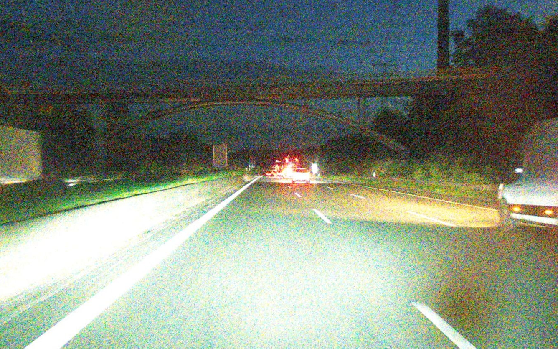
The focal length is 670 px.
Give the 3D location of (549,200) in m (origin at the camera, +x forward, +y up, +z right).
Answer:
(14.98, -0.56, 6.03)

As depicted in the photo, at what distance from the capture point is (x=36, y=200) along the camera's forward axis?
1075 centimetres

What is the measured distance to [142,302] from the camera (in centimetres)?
767

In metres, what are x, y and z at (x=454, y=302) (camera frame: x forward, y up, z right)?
(7.81, -1.41, 2.03)

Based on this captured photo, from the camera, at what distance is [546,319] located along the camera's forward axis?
6981 mm

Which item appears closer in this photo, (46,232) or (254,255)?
(46,232)

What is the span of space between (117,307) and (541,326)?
174 inches

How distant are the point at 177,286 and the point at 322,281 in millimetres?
1953

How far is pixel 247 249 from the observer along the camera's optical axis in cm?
1259

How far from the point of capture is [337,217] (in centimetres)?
2124

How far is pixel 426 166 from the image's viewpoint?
62.6 metres

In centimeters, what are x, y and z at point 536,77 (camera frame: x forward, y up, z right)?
(4153, 571, 1592)

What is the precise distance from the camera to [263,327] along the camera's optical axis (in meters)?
6.52

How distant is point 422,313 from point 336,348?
1741 mm

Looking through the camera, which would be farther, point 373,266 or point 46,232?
point 373,266

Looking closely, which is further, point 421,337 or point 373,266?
point 373,266

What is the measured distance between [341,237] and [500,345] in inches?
358

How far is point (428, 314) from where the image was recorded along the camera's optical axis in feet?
23.5

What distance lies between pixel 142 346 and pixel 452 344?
270 cm

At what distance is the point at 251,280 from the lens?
920 cm

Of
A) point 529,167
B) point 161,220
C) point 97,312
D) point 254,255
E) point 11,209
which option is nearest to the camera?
point 97,312

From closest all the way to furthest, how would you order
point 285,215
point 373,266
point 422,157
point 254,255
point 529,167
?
point 373,266, point 254,255, point 529,167, point 285,215, point 422,157

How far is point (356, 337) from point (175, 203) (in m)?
16.6
